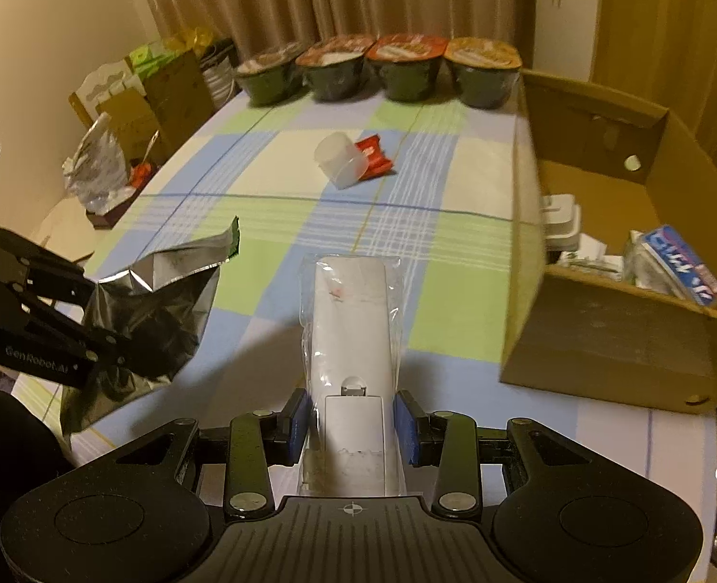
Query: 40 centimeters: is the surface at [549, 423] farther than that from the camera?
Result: No
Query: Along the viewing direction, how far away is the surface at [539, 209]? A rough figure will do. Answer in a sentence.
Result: The surface at [539, 209] lies at roughly 17 centimeters from the camera.
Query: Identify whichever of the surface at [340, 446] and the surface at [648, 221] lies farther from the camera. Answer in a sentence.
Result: Checking the surface at [340, 446] against the surface at [648, 221], the farther from the camera turns out to be the surface at [648, 221].
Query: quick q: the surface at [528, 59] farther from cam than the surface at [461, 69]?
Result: Yes
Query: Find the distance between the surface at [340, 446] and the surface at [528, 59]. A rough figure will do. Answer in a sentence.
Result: The estimated distance from the surface at [528, 59] to the surface at [340, 446] is 156 centimeters.
